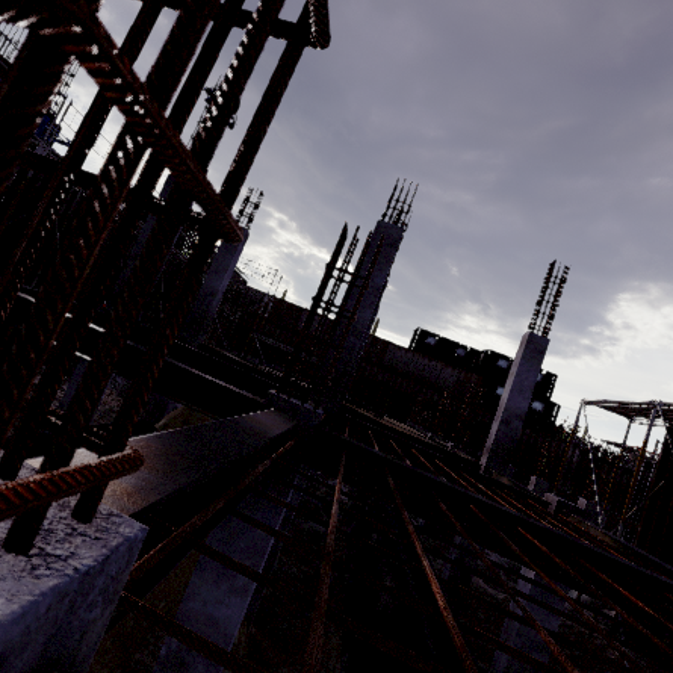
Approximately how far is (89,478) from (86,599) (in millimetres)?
181

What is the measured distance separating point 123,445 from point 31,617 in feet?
0.84

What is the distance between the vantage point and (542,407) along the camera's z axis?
137 ft

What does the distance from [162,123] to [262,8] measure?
13.2 inches

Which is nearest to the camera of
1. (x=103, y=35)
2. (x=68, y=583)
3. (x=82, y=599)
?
(x=103, y=35)

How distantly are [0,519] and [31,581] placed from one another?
0.14 metres

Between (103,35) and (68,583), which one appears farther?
(68,583)

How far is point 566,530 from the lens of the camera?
735cm

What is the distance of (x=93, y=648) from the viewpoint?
2.51 feet

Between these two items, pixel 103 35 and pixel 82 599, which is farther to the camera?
pixel 82 599

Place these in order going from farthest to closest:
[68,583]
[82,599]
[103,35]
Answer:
[82,599] → [68,583] → [103,35]

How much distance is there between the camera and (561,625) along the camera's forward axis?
44.4ft

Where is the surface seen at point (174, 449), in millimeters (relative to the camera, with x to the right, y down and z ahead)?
(-656, 439, 1925)

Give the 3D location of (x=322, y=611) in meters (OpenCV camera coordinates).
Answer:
(-0.05, 0.75, 1.44)

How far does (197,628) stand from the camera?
16.4 feet

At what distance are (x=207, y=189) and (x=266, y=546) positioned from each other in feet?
16.5

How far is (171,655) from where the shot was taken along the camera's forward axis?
4.97 meters

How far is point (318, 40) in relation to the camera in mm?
813

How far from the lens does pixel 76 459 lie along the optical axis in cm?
137

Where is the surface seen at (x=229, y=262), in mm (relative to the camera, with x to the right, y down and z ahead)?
(-3658, -2550, 15663)

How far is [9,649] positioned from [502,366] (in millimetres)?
46386

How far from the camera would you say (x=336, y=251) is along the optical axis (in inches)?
219
